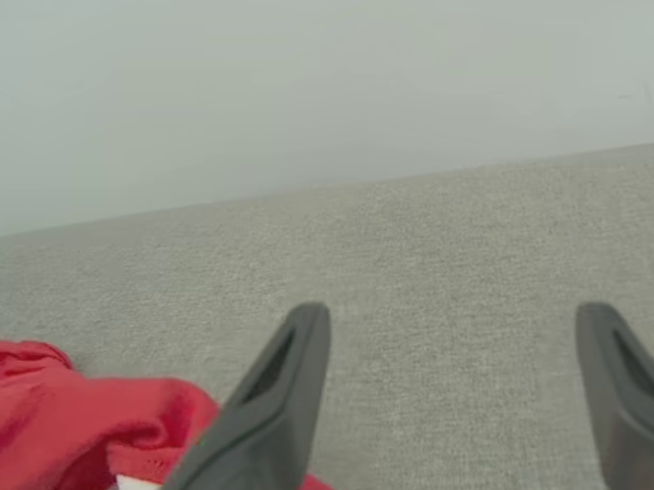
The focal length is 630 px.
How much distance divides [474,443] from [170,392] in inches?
4.26

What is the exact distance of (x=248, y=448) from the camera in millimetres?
79

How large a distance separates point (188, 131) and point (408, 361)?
1.508 feet

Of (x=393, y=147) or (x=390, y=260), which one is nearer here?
(x=390, y=260)

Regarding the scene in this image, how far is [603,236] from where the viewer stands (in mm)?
311

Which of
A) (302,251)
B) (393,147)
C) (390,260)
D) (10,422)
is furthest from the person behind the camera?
(393,147)

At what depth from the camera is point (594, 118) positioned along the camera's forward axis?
1.861 ft

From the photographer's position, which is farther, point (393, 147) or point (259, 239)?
point (393, 147)

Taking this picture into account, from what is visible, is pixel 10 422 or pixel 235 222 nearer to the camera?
pixel 10 422

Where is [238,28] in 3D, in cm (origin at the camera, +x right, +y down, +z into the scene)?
(-7.8, -19.6, 59.6)

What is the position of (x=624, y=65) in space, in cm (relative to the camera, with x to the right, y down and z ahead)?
(26.9, -16.7, 53.7)

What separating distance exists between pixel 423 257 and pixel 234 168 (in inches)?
14.90

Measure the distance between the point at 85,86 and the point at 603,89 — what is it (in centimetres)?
49.8

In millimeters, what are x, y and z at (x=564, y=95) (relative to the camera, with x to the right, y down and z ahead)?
(222, -143, 564)

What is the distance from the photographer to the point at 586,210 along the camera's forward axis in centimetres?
33.9

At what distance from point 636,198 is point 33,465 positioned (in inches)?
12.39

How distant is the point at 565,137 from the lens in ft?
1.915

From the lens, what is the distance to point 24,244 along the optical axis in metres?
0.512

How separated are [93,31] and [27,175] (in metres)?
0.194

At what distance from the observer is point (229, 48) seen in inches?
23.90

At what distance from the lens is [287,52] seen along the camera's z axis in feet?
1.961

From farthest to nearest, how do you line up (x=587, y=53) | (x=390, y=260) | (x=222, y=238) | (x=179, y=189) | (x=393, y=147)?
1. (x=179, y=189)
2. (x=393, y=147)
3. (x=587, y=53)
4. (x=222, y=238)
5. (x=390, y=260)

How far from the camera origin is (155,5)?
0.601 meters
